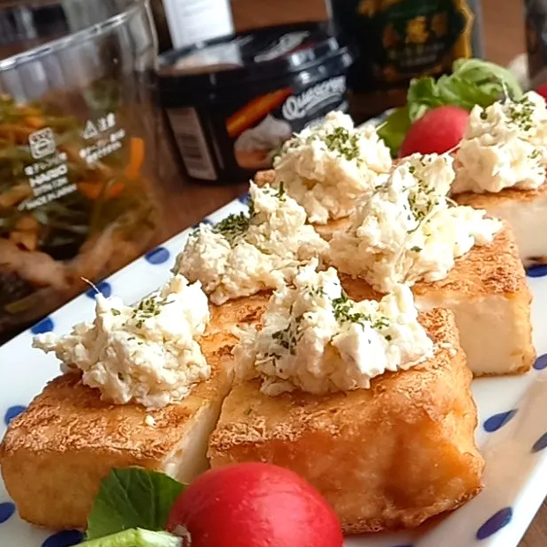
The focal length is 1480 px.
The photo places the green leaf garnish located at [451, 91] at a depth of 15 inches.
For the fried tofu block located at [369, 438], the width is 2 inches.
Judging by eye, the fried tofu block located at [369, 438] is 10 inches from the camera.
